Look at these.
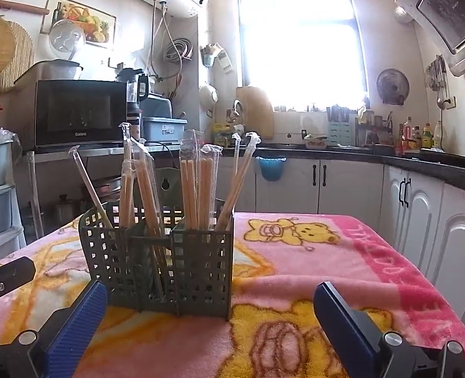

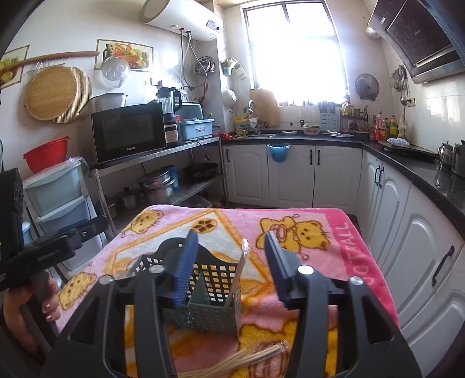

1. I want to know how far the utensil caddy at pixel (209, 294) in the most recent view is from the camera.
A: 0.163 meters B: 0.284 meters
B: 0.284 meters
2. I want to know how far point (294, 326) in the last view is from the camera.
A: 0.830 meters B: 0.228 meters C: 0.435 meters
B: 0.228 meters
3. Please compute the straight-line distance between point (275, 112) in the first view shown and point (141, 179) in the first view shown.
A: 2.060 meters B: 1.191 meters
A: 2.060 meters
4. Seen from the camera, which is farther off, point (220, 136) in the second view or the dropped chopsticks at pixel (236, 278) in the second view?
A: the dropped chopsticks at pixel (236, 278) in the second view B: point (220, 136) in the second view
B: point (220, 136) in the second view
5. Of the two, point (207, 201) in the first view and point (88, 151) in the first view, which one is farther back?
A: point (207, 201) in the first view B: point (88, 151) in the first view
B: point (88, 151) in the first view
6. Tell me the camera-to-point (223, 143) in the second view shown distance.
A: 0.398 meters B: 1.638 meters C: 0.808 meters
B: 1.638 meters
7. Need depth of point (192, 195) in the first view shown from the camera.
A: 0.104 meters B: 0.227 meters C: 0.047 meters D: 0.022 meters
B: 0.227 meters
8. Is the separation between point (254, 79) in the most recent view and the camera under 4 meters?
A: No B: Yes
B: Yes
